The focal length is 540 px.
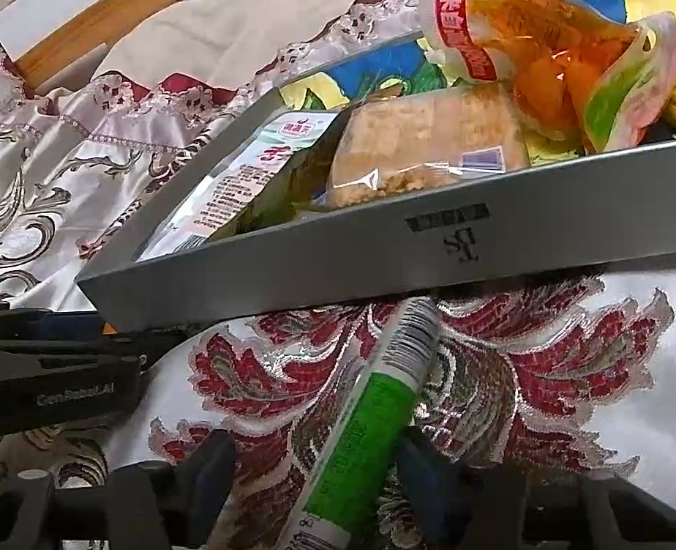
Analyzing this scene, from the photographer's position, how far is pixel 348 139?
0.773 feet

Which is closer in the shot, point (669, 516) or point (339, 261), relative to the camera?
point (669, 516)

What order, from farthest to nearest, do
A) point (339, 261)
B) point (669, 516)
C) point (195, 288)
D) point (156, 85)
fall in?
point (156, 85)
point (195, 288)
point (339, 261)
point (669, 516)

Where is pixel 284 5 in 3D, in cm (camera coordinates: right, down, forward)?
(-5.5, -29.0, 53.5)

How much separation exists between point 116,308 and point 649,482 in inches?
8.64

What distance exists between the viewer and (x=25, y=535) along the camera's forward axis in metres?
0.062

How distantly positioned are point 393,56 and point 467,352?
10.78 inches

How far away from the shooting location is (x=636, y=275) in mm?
146

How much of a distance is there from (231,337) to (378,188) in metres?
0.079

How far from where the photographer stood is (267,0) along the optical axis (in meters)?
0.548

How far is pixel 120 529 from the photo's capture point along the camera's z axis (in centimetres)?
6.8

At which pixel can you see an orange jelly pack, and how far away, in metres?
(550, 48), 0.185 metres

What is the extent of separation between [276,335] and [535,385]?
0.095 m

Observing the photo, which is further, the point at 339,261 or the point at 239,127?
the point at 239,127

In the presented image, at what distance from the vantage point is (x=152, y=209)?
29.5 cm

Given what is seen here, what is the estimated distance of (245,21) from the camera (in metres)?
0.553

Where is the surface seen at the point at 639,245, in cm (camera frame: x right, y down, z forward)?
(8.6, -0.9, 13.9)

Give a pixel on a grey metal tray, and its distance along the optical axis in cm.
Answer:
[528,239], 14.8 cm

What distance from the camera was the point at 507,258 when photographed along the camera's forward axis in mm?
155
